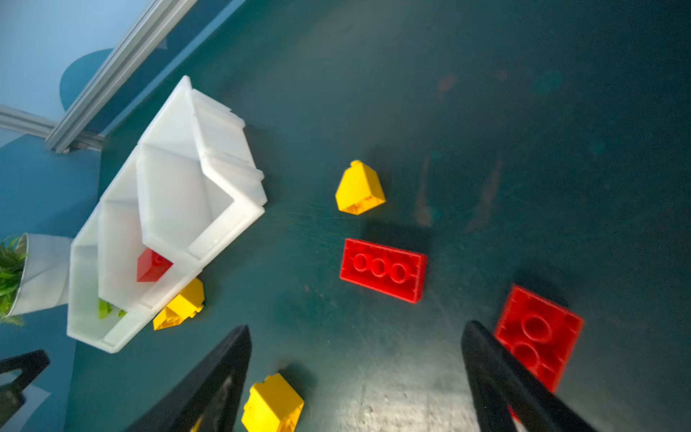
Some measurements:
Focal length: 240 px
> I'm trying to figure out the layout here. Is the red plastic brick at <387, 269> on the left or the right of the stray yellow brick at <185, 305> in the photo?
right
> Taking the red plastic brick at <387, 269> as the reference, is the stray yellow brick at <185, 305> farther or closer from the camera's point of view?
farther
